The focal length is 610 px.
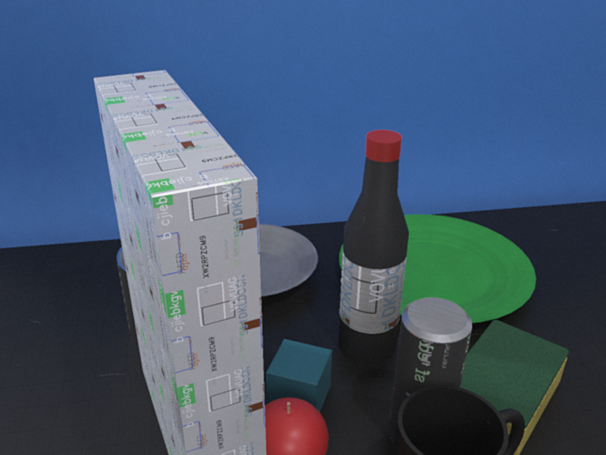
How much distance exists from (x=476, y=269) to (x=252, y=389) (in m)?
0.44

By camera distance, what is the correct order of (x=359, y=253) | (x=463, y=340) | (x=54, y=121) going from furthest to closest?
(x=54, y=121), (x=359, y=253), (x=463, y=340)

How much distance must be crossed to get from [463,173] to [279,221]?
311mm

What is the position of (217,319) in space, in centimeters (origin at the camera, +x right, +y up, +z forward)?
(-4.8, -5.2, 34.5)

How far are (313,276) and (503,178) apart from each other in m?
0.45

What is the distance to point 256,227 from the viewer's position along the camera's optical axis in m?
0.33

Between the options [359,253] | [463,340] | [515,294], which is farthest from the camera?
[515,294]

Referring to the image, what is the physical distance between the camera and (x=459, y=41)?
2.920 ft

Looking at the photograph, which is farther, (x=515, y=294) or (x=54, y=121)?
(x=54, y=121)

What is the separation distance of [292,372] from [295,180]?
0.47 meters

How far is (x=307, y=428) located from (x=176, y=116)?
0.26 metres

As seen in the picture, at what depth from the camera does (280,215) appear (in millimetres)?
988

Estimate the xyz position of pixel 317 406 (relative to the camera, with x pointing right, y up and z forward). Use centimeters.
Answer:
(1.3, -15.9, 54.3)

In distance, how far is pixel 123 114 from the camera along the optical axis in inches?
15.20

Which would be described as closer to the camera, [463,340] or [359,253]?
[463,340]

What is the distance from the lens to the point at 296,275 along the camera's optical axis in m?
0.72

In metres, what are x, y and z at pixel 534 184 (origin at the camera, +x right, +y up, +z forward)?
(0.393, 0.073, 1.041)

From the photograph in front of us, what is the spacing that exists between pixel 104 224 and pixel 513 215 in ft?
2.00

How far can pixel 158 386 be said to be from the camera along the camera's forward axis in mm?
471

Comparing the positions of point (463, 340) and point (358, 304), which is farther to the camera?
point (358, 304)

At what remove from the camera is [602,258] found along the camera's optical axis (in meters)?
0.78

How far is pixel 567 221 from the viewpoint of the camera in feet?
2.82

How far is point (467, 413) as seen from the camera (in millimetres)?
463
